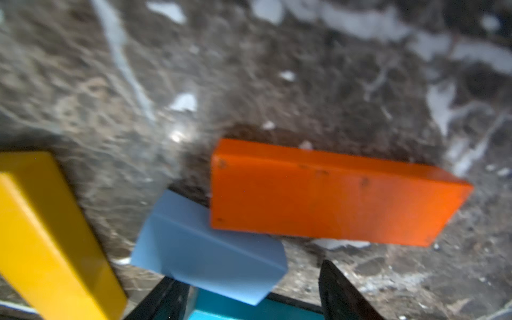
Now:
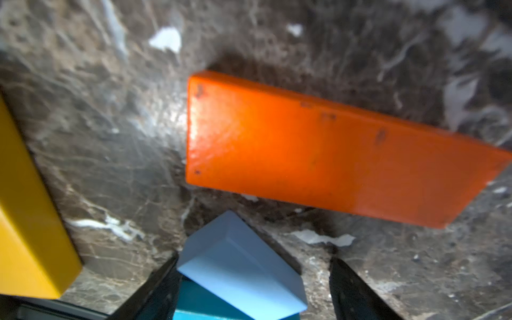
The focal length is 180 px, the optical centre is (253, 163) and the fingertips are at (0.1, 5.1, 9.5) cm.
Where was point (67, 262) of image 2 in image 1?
[115, 297]
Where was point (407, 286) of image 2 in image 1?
[434, 275]
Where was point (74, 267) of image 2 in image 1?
[120, 301]
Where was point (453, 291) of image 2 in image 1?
[483, 274]
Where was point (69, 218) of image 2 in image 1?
[114, 258]
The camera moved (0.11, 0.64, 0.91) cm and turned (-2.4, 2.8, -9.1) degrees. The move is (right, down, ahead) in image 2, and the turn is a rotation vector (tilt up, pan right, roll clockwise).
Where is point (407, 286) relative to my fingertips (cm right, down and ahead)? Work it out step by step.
Match in image 1: (434, 275)
Lens distortion: small, but non-square pixels can throw off triangulation
Depth by eye: about 10.4 cm
Right of the camera: about 9.0 cm
Down from the camera: about 6.6 cm
From the fingertips = (right, down, depth) - fingertips = (9.0, 6.6, 10.4) - (0.1, 5.1, 9.5) = (8.9, 1.5, 0.9) cm
Is that point where the fingertips would close? no
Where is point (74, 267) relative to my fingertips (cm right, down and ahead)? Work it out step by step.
Match in image 1: (120, 301)
Lens distortion: small, but non-square pixels can throw off triangulation
Depth by eye: about 8.8 cm
Right of the camera: about -8.8 cm
Down from the camera: about 4.8 cm
From the fingertips = (right, down, depth) - fingertips = (-8.8, 4.8, 8.8) - (0.1, 5.1, 9.5) = (-8.9, -0.3, -0.7) cm
Is that point where the fingertips would close? no
